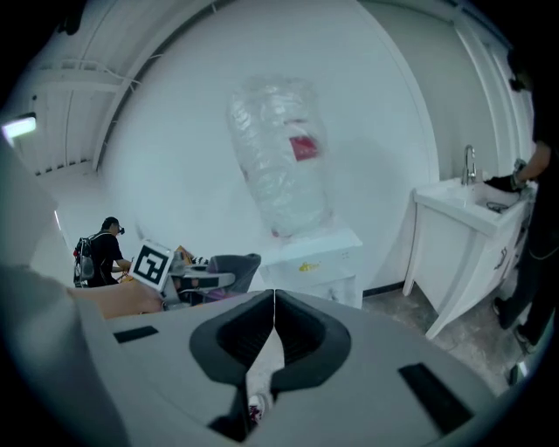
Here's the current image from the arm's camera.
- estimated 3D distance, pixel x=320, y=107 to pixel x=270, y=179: 0.541 m
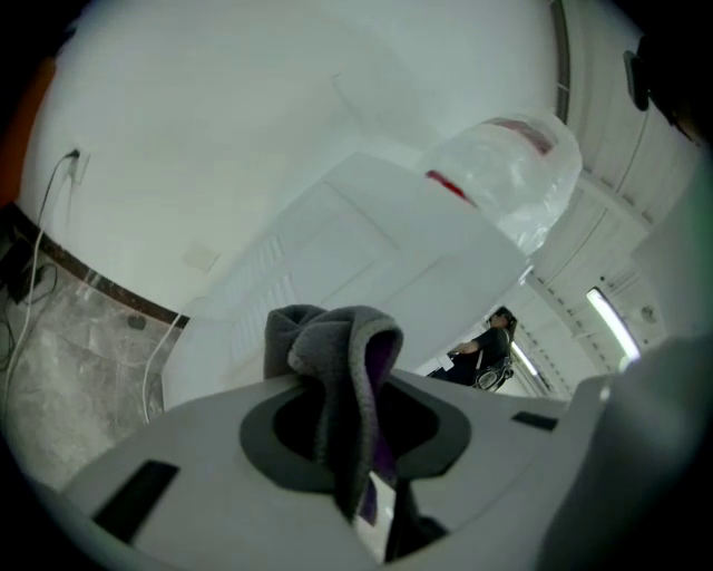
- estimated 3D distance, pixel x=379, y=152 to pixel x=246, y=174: 0.353 m
